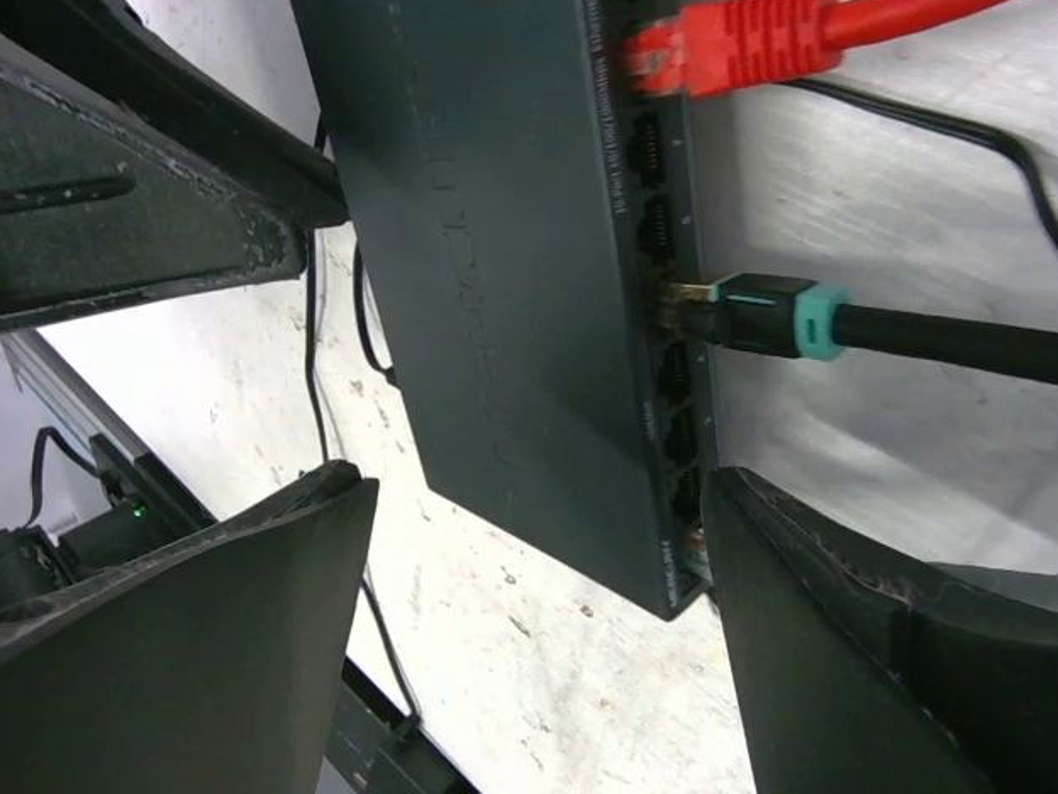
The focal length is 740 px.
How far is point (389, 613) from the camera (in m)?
0.367
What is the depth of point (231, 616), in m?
0.085
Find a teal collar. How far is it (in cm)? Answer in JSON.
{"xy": [819, 323], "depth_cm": 12.0}
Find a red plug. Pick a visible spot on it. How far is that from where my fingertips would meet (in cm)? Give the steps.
Where the fingertips would meet: at (533, 476), depth ≈ 14.9 cm
Red plug: at (718, 46), depth ≈ 11.9 cm
Ahead = object depth - fingertip depth = 11.9 - 14.9 = -3.0 cm
Right of the fingertips ≈ 3.1 cm
Down from the fingertips ≈ -7.4 cm
Total distance = sqrt(ahead^2 + right^2 + down^2) = sqrt((-3.0)^2 + 3.1^2 + (-7.4)^2) = 8.6 cm
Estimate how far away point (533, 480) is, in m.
0.187
